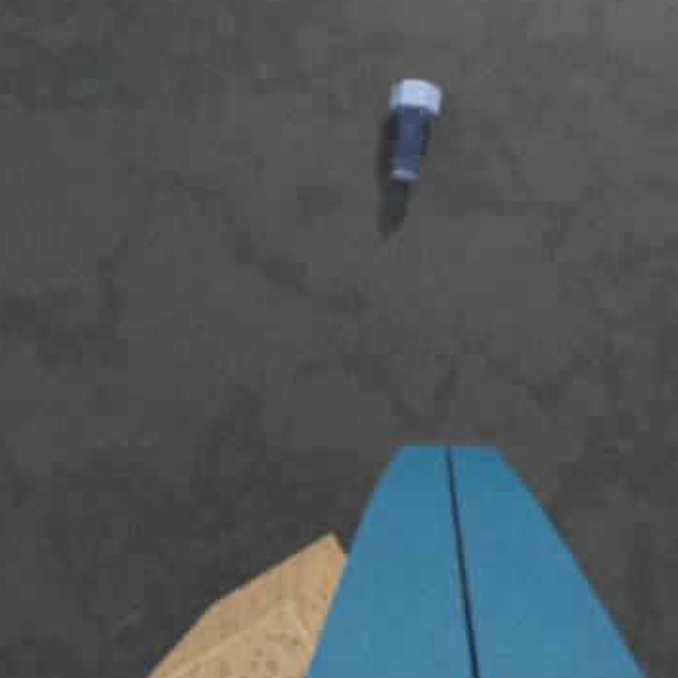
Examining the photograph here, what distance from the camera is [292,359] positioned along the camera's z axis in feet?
1.04

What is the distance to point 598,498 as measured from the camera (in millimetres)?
296

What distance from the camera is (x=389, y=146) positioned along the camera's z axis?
0.31 m

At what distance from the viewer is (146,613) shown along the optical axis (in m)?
0.33

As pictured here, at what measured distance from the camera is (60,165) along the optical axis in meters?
0.33

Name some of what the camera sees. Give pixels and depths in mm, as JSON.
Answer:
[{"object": "bolt", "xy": [410, 123], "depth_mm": 295}, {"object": "box", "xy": [238, 665], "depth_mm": 233}]

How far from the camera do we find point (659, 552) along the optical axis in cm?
29.3

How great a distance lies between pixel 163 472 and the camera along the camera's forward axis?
1.066 ft

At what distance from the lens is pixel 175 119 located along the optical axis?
12.82 inches
